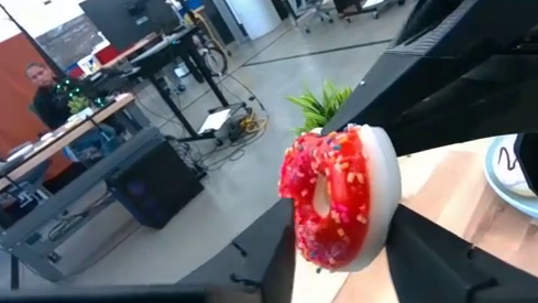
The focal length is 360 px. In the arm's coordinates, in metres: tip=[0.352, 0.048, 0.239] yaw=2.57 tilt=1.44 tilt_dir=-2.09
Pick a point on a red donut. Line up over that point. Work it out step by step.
Red donut: pixel (341, 181)
Where the gripper would land: (344, 215)
Gap right in the image: about 0.005 m
Gap up in the image: about -0.009 m (measured parallel to the ground, though from here the point appears above the landing spot)
Image right, in the arm's axes = (cos(yaw), sin(yaw)) = (cos(2.57), sin(2.57)) = (-0.841, 0.541)
Image up, in the arm's axes = (-sin(yaw), cos(yaw)) = (-0.541, -0.841)
Move = gap right * image right + gap up * image up = 0.005 * (-0.841, 0.541) + (-0.009) * (-0.541, -0.841) = (0.001, 0.010) m
Goal = tip + move = (0.352, 0.048) + (0.001, 0.010) = (0.353, 0.058) m
Length of the move = sqrt(0.001^2 + 0.010^2) = 0.010 m
Already lined up (within 0.02 m)? 0.010 < 0.02, so yes
